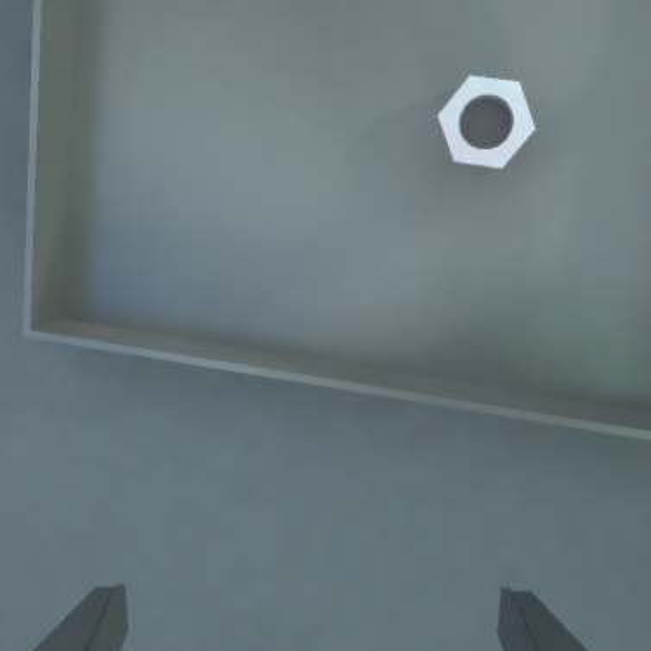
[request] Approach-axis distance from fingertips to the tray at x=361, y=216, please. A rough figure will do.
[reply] 5 centimetres.
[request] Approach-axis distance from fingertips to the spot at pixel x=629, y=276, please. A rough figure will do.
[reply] 4 centimetres.
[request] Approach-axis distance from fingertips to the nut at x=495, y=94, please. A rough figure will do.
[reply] 4 centimetres.
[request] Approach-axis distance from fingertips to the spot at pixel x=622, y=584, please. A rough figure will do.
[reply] 4 centimetres.
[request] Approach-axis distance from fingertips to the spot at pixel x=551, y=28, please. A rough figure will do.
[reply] 5 centimetres.
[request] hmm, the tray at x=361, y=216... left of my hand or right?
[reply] Right.
